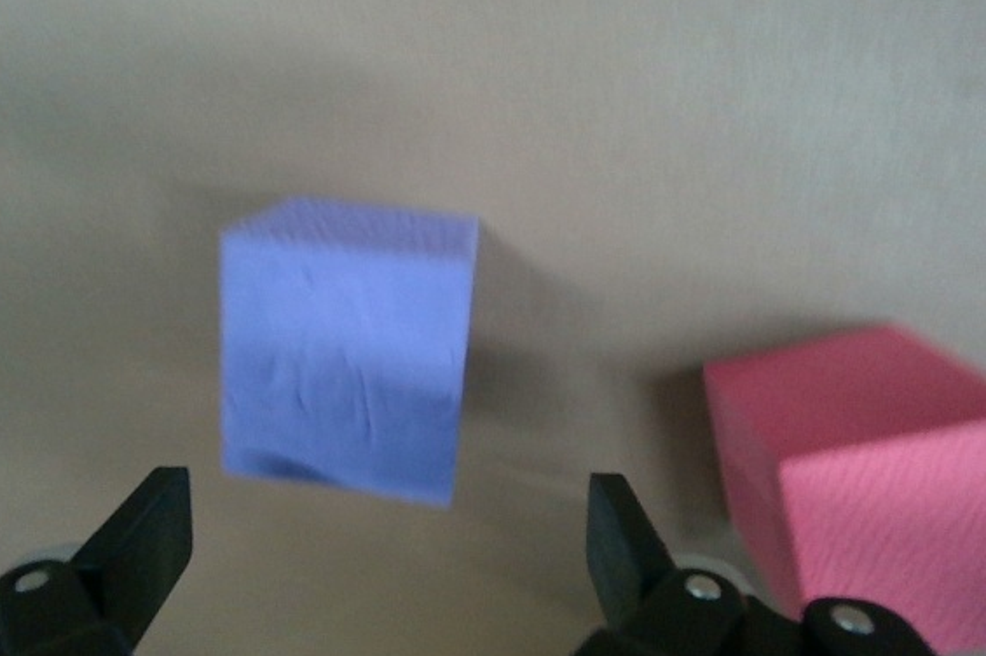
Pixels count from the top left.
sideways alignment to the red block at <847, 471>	right 10.7 centimeters
